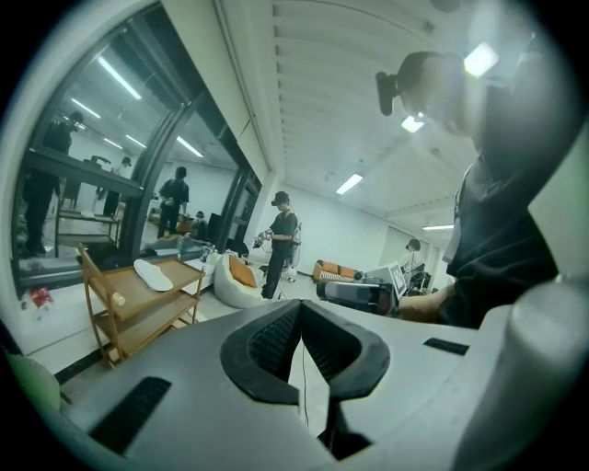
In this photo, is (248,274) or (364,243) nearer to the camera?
(248,274)

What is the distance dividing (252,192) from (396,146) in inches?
116.13

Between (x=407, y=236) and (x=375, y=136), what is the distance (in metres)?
4.648

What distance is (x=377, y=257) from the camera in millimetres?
4528

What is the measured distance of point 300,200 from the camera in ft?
14.440

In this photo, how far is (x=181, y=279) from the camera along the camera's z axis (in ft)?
2.121

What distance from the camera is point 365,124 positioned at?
1.554 m

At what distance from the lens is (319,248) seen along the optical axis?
172.65 inches

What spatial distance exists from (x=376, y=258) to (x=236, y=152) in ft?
16.798

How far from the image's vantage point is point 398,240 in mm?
4626

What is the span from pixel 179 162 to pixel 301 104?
5.457 meters

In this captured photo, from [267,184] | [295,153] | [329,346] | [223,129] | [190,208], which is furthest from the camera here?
[190,208]

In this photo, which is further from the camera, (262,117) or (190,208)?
(190,208)

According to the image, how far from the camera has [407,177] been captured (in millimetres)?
2225

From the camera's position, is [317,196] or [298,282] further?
[317,196]

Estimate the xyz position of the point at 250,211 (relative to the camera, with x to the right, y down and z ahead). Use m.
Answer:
(-1.159, -0.561, 3.331)

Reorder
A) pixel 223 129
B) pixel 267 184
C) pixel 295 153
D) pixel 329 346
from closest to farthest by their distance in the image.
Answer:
1. pixel 329 346
2. pixel 223 129
3. pixel 295 153
4. pixel 267 184

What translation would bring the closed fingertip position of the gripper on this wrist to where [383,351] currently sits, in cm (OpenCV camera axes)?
(2.8, -0.4, -6.8)

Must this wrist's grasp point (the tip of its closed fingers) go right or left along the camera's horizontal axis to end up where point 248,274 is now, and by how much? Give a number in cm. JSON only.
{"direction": "left", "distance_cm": 72.7}

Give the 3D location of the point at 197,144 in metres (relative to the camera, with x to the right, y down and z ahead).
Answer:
(-2.911, -2.592, 3.111)

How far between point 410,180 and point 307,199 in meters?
2.929

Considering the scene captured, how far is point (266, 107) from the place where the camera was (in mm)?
1483

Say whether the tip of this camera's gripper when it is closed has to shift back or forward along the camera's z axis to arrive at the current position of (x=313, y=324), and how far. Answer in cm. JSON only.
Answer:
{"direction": "back", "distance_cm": 2.2}

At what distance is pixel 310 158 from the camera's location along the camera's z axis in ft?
9.540

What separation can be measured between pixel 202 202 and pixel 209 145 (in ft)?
6.374

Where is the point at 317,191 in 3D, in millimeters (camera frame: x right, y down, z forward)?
(639, -1357, 4358)

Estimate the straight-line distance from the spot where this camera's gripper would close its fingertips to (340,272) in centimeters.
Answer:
450.2
